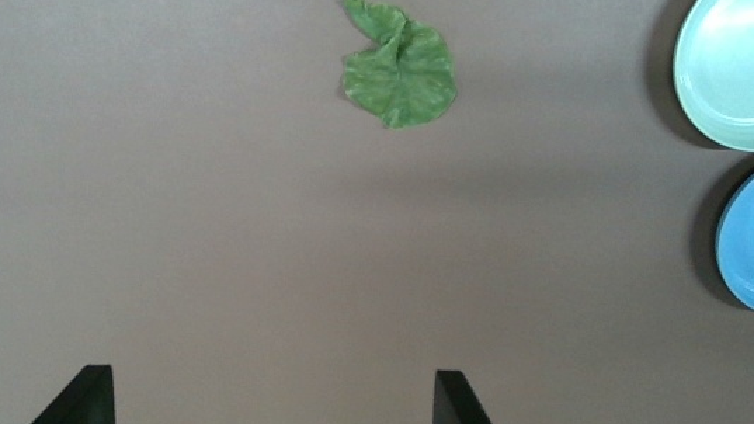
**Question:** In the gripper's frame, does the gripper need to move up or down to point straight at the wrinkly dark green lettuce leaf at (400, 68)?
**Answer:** up

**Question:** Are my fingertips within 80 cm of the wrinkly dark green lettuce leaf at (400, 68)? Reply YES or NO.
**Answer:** YES

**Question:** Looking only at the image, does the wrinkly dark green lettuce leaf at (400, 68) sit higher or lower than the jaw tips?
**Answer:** higher

